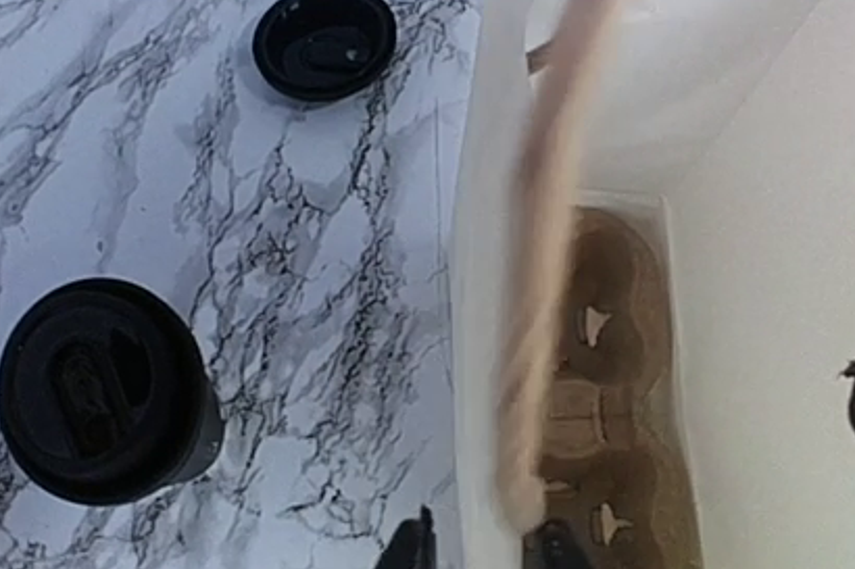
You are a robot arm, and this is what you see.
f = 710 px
Operator: If this image were displayed normally, would the part of the cream paper bag at x=739, y=121 show up on the right or left half?
Robot: right
Operator: A person stands in front of the camera, facing it. Which of their hands, right or left, is farther from the cream paper bag at x=739, y=121?
Robot: right
